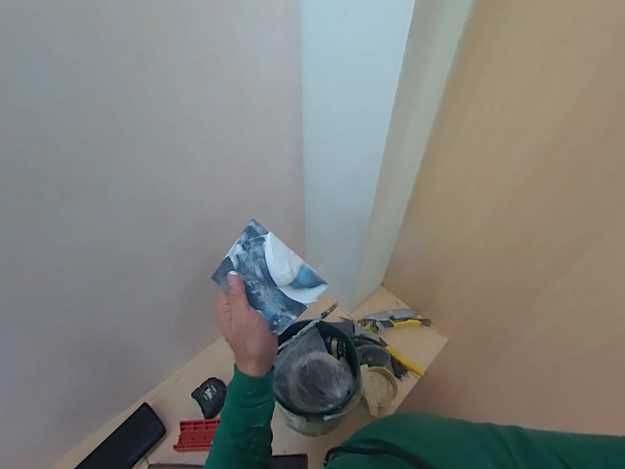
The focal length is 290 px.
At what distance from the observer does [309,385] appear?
51.4cm

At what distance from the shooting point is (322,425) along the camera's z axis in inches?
23.03

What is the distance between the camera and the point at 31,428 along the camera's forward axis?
1.486 ft

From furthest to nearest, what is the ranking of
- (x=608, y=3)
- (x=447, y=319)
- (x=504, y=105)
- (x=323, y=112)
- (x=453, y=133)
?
(x=447, y=319) → (x=323, y=112) → (x=453, y=133) → (x=504, y=105) → (x=608, y=3)

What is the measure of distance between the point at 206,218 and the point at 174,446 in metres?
0.45

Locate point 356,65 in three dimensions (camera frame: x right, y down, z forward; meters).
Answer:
(0.082, -0.319, 0.547)

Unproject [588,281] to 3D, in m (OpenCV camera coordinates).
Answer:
(0.425, 0.072, 0.448)

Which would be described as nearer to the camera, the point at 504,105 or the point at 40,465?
the point at 504,105

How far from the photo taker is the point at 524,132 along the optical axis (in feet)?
1.41

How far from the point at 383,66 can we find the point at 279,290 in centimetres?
46.2

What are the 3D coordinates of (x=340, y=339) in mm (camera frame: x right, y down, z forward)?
(56, 210, 582)

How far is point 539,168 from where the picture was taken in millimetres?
434

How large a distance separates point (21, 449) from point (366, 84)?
859 mm

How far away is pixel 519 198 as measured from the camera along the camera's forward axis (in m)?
0.48

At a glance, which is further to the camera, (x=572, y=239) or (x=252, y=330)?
(x=572, y=239)

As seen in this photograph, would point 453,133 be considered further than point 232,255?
Yes

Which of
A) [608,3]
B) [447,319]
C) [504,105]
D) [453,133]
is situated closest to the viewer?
[608,3]

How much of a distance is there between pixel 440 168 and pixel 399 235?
21.4cm

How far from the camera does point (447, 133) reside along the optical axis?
1.673ft

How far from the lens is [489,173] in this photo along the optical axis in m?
0.50

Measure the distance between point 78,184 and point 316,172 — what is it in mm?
447

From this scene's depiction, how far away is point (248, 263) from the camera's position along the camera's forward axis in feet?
1.31

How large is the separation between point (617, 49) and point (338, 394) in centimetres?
59.8
